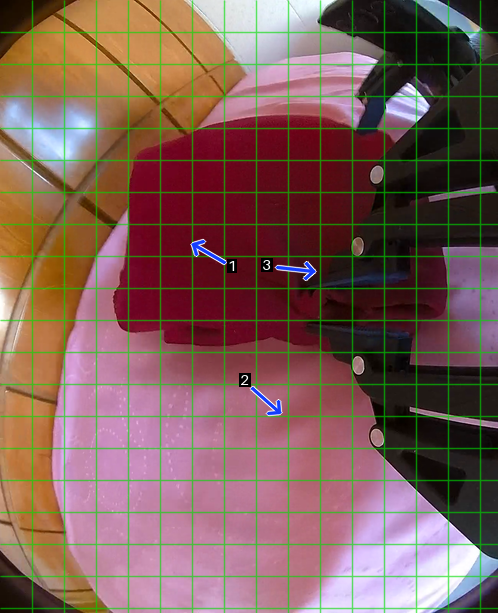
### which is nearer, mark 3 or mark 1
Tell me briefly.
Closer: mark 3

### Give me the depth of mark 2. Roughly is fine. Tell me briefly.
Its depth is about 144mm.

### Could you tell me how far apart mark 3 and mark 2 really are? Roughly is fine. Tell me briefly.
Close to 92mm.

